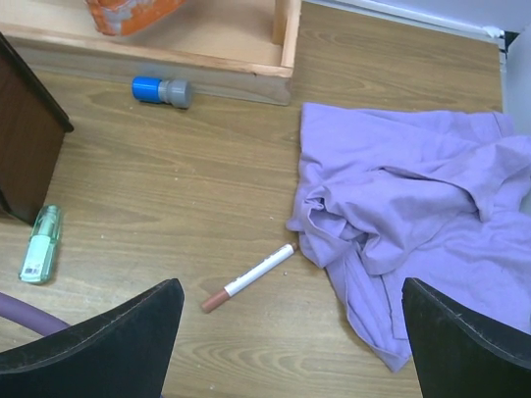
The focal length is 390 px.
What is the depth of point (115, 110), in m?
0.470
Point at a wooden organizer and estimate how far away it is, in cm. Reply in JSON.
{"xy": [230, 46], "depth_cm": 51.9}
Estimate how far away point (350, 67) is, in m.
0.544
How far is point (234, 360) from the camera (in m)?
0.398
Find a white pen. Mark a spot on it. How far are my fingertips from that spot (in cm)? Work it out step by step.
Where the fingertips would meet: at (290, 288), depth ≈ 14.9 cm
White pen: at (217, 299), depth ≈ 40.7 cm
Ahead = object depth − fingertip depth = 40.7 − 14.9 = 25.8 cm
Right of the fingertips ≈ -8.7 cm
Down from the fingertips ≈ 4.6 cm
Distance = √(ahead² + right² + down²) = √(25.8² + (-8.7)² + 4.6²) = 27.6 cm
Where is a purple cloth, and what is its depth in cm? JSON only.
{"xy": [408, 195], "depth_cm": 40.6}
